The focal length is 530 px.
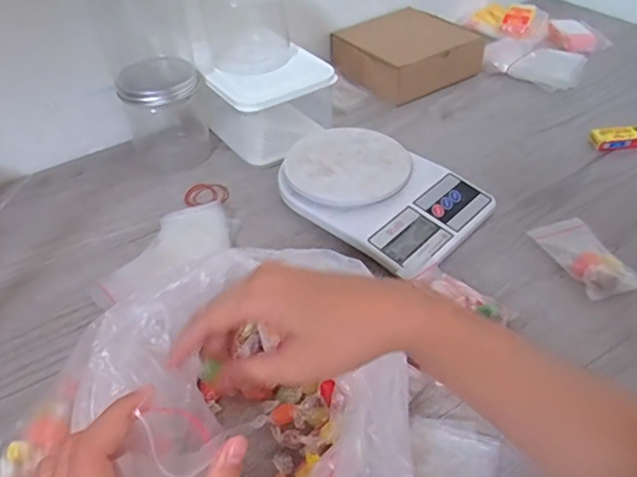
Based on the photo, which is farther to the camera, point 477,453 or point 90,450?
point 477,453

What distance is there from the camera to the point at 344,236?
0.508 metres

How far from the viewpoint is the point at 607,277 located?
46.2 centimetres

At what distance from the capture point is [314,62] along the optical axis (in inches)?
24.02

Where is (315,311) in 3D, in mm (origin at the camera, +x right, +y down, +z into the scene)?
(-2, 37, 270)

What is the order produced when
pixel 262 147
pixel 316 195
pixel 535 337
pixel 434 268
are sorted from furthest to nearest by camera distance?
pixel 262 147
pixel 316 195
pixel 434 268
pixel 535 337

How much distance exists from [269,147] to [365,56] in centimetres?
20.6

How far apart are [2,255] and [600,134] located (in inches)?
26.22

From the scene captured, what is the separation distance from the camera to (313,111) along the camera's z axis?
0.690 meters

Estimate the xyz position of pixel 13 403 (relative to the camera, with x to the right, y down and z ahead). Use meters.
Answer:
(-0.232, 0.126, 0.403)

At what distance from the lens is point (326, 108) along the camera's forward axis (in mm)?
682

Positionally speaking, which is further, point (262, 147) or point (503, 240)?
point (262, 147)

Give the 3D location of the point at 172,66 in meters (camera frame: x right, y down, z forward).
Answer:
(-0.166, -0.195, 0.600)

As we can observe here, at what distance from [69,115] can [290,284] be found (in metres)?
0.480

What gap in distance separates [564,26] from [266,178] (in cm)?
57.9

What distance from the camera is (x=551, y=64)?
2.430 feet

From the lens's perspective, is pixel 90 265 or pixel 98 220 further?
pixel 98 220

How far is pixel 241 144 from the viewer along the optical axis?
0.649 metres

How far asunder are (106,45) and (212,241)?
0.874 ft

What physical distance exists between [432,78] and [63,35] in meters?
0.450

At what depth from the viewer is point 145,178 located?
0.628 metres

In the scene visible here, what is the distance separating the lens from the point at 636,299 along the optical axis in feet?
1.480

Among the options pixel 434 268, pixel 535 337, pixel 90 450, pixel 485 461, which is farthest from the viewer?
pixel 434 268
